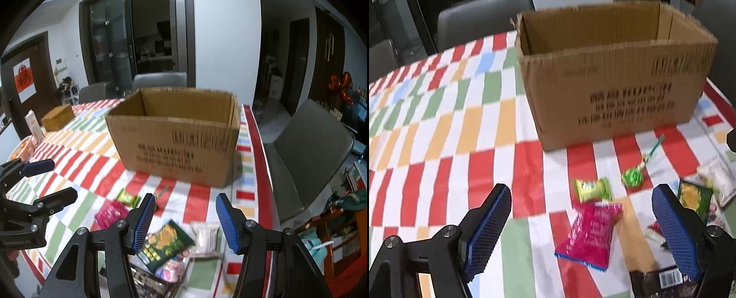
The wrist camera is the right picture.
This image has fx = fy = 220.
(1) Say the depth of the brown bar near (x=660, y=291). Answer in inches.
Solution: 6.7 inches.
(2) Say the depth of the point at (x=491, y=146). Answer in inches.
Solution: 13.3 inches.
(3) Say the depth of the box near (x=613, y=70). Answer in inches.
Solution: 8.3 inches.
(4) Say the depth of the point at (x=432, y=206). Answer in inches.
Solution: 11.3 inches.
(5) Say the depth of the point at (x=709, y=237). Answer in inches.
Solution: 2.5 inches.
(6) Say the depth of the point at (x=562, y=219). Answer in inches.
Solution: 10.0 inches.
